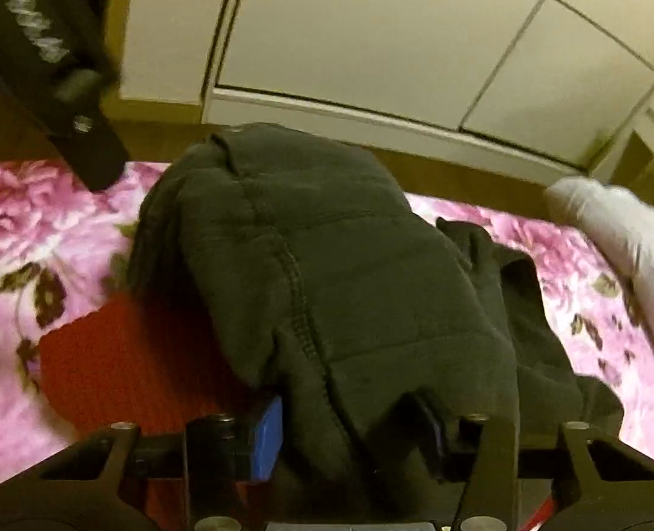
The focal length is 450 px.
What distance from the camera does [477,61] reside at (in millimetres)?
1292

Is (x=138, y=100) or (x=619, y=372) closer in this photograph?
(x=619, y=372)

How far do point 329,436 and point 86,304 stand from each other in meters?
0.250

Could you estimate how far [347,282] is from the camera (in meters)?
0.174

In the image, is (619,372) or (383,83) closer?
(619,372)

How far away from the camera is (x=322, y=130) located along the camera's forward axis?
4.648ft

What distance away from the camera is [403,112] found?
4.653ft

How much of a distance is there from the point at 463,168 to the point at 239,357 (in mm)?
1624

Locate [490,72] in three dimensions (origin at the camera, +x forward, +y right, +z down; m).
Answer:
(1.329, 0.529, -0.647)

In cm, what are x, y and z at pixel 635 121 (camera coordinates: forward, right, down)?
(147.6, 125.5, -61.6)

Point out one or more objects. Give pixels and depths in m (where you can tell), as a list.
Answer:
- wardrobe [382, 9]: 1.124 m
- ribbed red knit [134, 361]

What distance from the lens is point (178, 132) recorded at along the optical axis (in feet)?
4.166

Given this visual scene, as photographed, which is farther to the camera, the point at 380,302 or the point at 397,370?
the point at 380,302

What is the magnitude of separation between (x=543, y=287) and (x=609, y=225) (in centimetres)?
22.2

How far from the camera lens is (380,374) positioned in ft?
0.468

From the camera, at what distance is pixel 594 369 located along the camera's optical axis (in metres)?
0.442

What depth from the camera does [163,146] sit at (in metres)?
1.214

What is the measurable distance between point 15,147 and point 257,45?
755 millimetres
